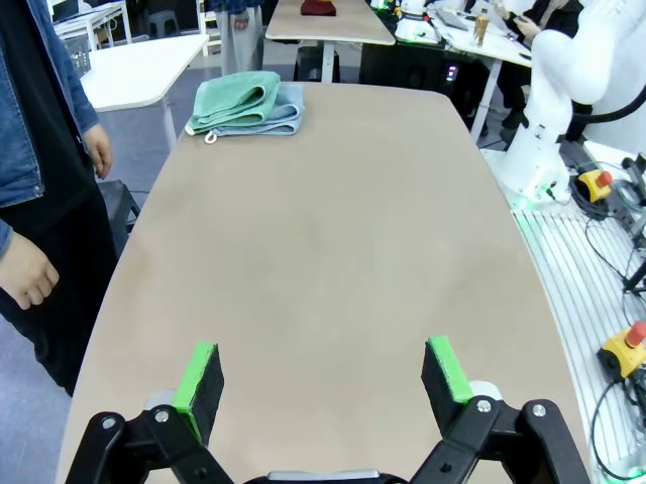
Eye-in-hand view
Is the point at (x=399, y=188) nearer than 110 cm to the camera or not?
yes
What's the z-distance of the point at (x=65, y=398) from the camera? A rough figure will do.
about 110 cm
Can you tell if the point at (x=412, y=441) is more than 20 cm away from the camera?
yes
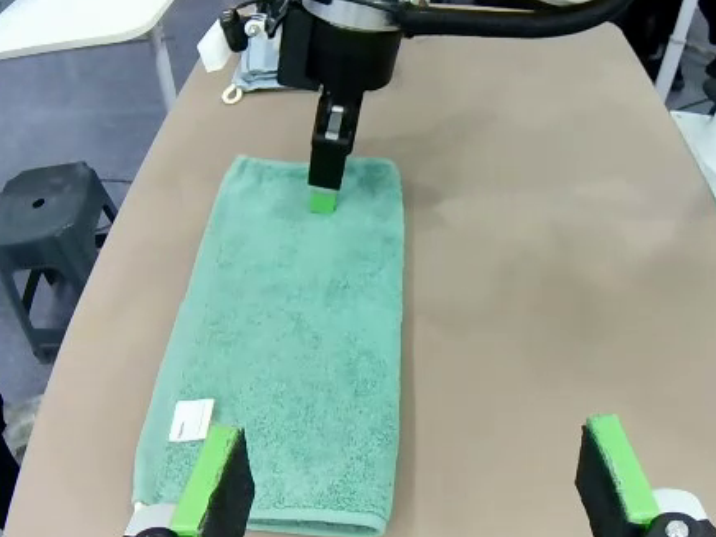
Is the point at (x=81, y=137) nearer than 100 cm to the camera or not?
no
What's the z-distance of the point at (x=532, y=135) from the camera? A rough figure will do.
about 61 cm
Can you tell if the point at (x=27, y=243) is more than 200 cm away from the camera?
no
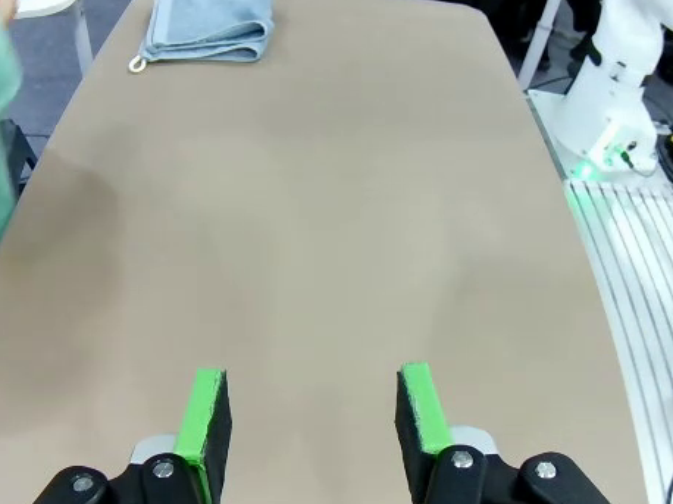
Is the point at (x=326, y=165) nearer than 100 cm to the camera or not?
yes
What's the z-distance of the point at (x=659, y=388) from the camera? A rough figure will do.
about 59 cm
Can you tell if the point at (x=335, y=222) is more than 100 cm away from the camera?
no
